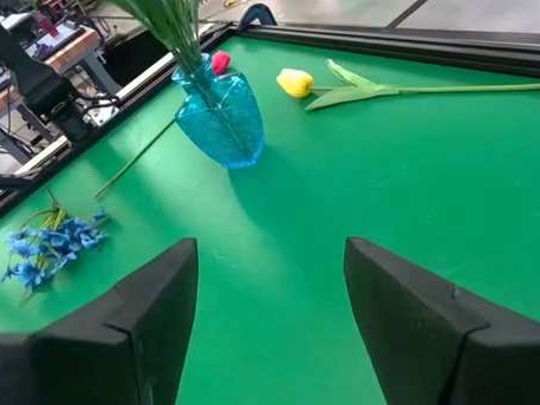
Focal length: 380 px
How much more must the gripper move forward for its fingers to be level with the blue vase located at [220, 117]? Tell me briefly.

The blue vase located at [220, 117]: 29.5 centimetres.

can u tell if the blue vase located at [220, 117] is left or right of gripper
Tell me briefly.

Confirmed: left.

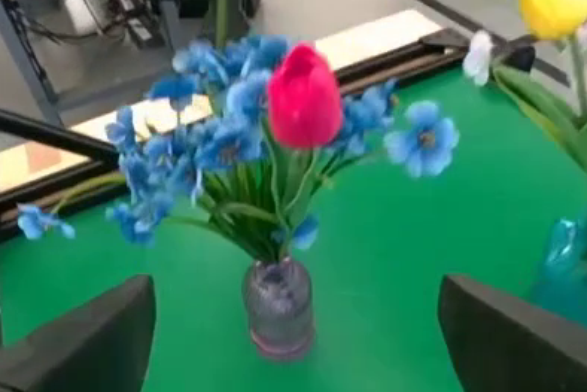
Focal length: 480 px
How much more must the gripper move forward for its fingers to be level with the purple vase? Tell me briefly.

The purple vase: 26.2 centimetres.

